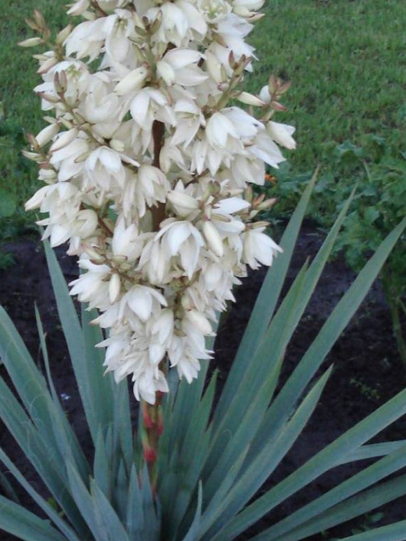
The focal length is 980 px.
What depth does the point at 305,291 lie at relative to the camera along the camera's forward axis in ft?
7.28

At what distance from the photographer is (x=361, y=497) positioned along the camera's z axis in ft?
7.26

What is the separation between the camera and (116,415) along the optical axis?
2.14 m

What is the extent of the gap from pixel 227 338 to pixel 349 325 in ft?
1.29

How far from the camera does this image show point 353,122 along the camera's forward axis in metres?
4.38

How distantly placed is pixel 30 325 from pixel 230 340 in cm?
64

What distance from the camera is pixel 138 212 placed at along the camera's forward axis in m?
1.59

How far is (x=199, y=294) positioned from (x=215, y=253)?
13 centimetres

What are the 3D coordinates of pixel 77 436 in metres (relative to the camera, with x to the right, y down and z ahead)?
(-0.34, 0.45, 2.67)

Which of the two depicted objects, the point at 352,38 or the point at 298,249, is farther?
the point at 352,38

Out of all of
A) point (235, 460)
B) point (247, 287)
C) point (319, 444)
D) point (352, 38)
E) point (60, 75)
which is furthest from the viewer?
point (352, 38)

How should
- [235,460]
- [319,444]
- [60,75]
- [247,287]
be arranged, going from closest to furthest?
[60,75] → [235,460] → [319,444] → [247,287]

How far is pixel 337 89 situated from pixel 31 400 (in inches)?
112

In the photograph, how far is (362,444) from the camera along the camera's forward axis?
7.03ft

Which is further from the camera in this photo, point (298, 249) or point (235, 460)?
point (298, 249)

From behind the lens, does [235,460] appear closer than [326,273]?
Yes

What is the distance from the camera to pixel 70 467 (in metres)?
1.80

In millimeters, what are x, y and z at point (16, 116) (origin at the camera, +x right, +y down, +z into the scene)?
(-816, -675, 4269)

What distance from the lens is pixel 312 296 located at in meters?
3.32

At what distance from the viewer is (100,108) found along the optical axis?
1522 mm

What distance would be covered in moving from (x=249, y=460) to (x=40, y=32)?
3.48 feet

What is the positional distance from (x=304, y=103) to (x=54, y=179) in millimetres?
3016

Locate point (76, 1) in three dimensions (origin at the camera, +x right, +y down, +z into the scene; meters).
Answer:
(-0.21, -0.45, 1.63)
